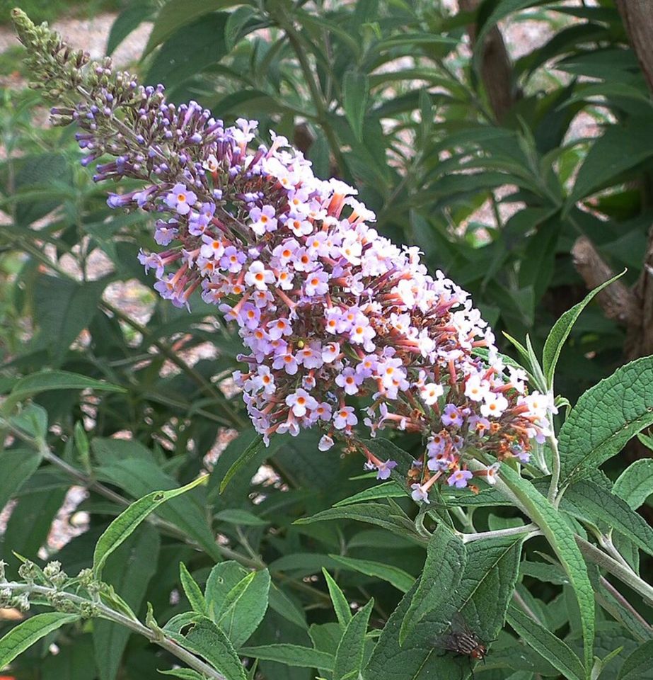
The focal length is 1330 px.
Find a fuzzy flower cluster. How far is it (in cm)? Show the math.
Position in the image: (307, 287)
Edge pixels: (77, 71), (526, 457)
Size in the image = √((526 − 77)² + (457 − 71)²) = 592 px
True size ≈ 17.9 cm
Depth = focal length × true size / size in the image = 1330 × 17.9 / 592 = 40.2 cm
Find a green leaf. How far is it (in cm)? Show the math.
Position in the image: (561, 550)
Edge pixels: (508, 465), (588, 676)
Size in the image = √((588 − 508)² + (676 − 465)²) = 226 px
True size ≈ 6.4 cm
Depth = focal length × true size / size in the image = 1330 × 6.4 / 226 = 37.7 cm
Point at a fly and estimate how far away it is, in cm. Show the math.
Position in the image: (463, 640)
Edge pixels: (451, 630), (484, 658)
Size in the image = √((484 − 451)² + (658 − 630)²) = 43 px
True size ≈ 1.4 cm
Depth = focal length × true size / size in the image = 1330 × 1.4 / 43 = 43.3 cm
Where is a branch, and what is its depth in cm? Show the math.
Position in the image: (611, 295)
Edge pixels: (575, 242), (637, 327)
Size in the image = √((637 − 575)² + (327 − 242)²) = 105 px
True size ≈ 5.0 cm
Depth = focal length × true size / size in the image = 1330 × 5.0 / 105 = 63.3 cm
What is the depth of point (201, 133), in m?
0.411
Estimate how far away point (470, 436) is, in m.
0.394
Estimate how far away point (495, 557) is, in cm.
40.5
